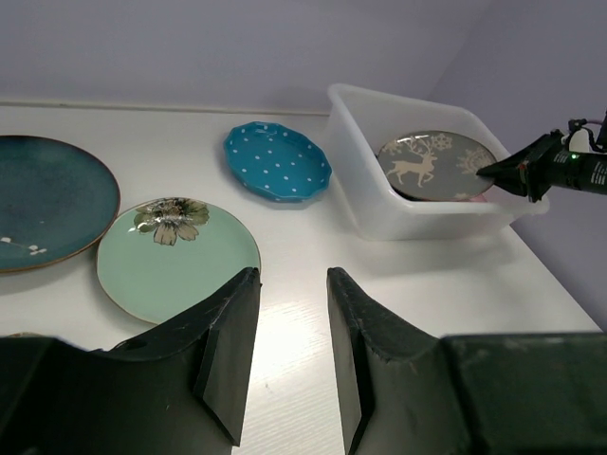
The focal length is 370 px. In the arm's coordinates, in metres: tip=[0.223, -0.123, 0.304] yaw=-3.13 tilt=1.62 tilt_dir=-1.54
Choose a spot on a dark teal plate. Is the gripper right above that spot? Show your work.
Dark teal plate: at (60, 194)
Spot straight below the gripper: (196, 442)
Offset right in the picture ≈ -0.221 m
Offset up in the picture ≈ 0.260 m
Picture right, in the arm's axes = (cos(yaw), sin(yaw)) = (cos(-3.13), sin(-3.13)) = (-1.000, -0.012)
Picture up, in the arm's axes = (-sin(yaw), cos(yaw)) = (0.012, -1.000)
Move = offset right × picture right + offset up × picture up = -0.221 × (-1.000, -0.012) + 0.260 × (0.012, -1.000) = (0.224, -0.257) m
Target = tip + move = (0.223, -0.123) + (0.224, -0.257) = (0.447, -0.380) m
Distance to move = √(0.224² + (-0.257)²) = 0.341 m
Lined up (within 0.02 m)? 0.341 ≥ 0.02, so no
